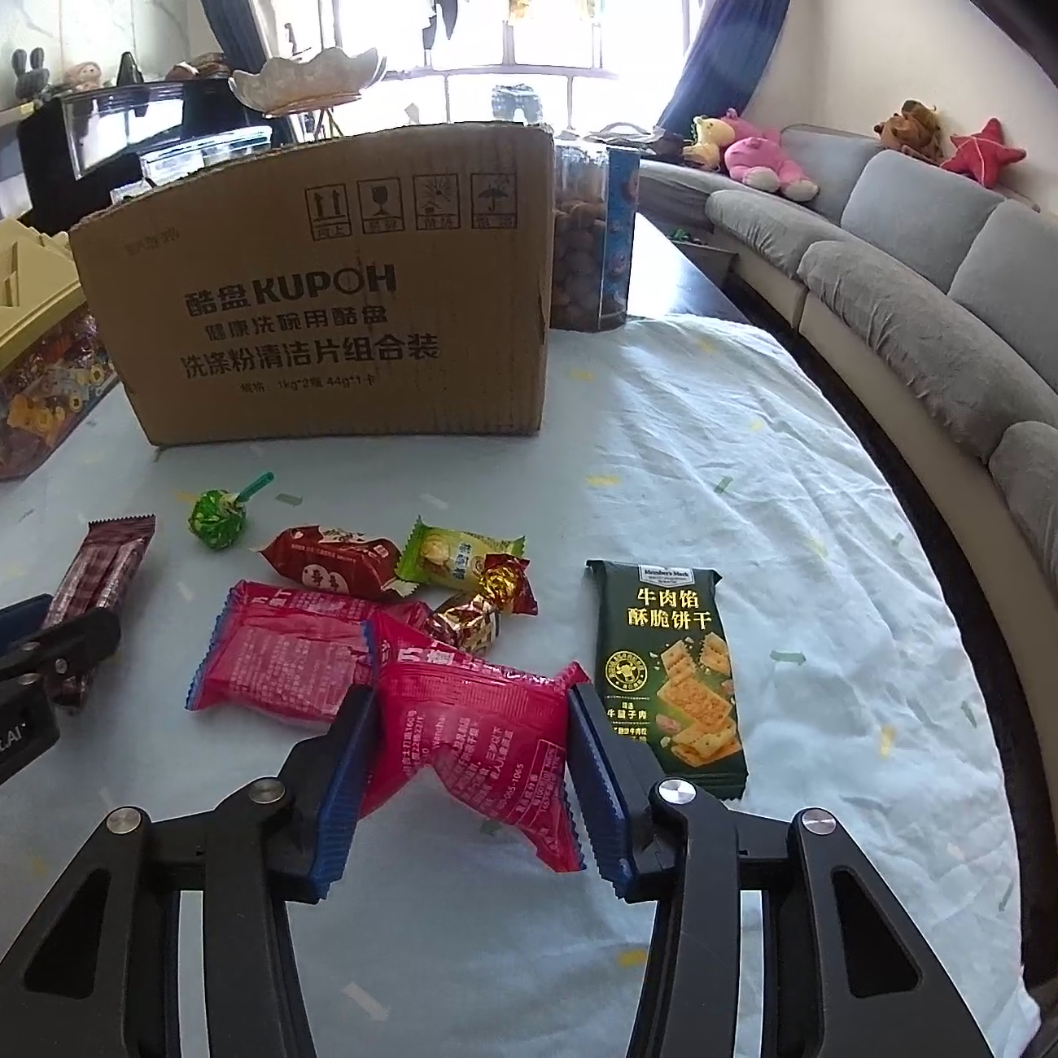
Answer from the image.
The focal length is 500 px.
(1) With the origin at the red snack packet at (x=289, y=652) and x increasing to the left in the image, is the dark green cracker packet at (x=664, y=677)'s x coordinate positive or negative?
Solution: negative
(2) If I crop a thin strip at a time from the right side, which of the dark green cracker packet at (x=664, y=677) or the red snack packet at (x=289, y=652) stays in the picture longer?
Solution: the red snack packet
